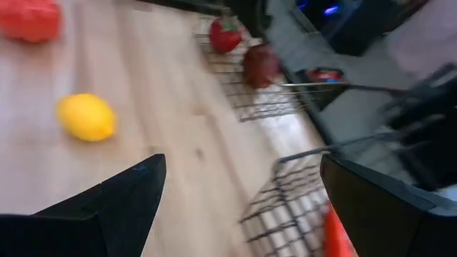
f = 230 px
(1) Find x, y, z, in metres, such that the yellow lemon is at the fingertip point plus (x, y, z) along the camera axes x right, y down, z forward.
Solution: (-0.166, -0.030, 0.147)
